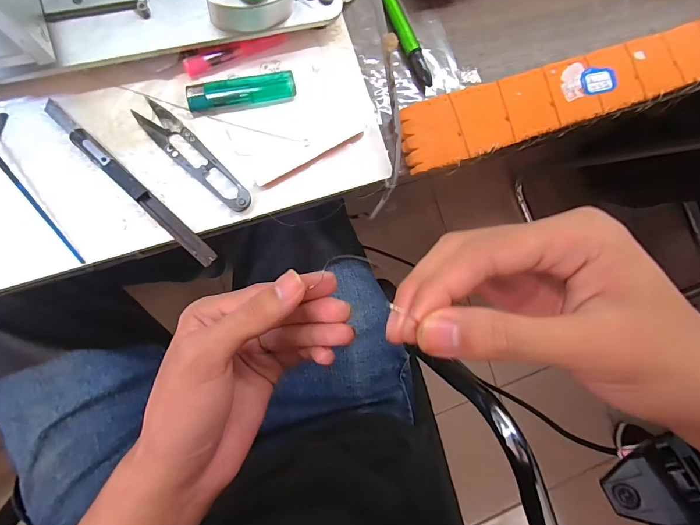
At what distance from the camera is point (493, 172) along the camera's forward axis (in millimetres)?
1031

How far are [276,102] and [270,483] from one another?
0.312 meters

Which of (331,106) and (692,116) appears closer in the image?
(331,106)

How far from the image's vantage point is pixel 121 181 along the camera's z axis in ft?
0.778

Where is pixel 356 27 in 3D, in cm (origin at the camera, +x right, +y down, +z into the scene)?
(0.4, -19.0, 28.7)

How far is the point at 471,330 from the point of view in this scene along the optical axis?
0.142 m

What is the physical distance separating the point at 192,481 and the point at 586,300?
0.650 ft

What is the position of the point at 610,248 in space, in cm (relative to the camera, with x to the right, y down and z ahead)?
(9.4, -0.6, 14.3)

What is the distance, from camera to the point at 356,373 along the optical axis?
387 millimetres

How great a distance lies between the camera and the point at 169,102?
0.826 ft

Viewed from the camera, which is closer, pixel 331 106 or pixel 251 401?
pixel 251 401

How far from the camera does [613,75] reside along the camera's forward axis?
32.3cm

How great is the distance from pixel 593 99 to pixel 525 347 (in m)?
0.286

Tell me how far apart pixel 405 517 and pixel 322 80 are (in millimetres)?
359

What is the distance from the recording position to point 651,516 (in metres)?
0.213

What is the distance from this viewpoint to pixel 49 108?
0.756ft

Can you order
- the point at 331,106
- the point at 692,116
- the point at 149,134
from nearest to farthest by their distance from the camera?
the point at 149,134, the point at 331,106, the point at 692,116

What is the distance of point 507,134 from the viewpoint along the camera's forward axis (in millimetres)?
303

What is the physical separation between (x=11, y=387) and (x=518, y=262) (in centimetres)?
43.9

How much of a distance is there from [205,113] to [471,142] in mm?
204

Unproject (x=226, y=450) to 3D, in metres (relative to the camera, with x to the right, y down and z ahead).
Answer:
(-0.068, 0.102, 0.204)

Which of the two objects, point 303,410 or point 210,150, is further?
point 303,410

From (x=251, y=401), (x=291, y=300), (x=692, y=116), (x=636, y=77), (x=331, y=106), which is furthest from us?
(x=692, y=116)
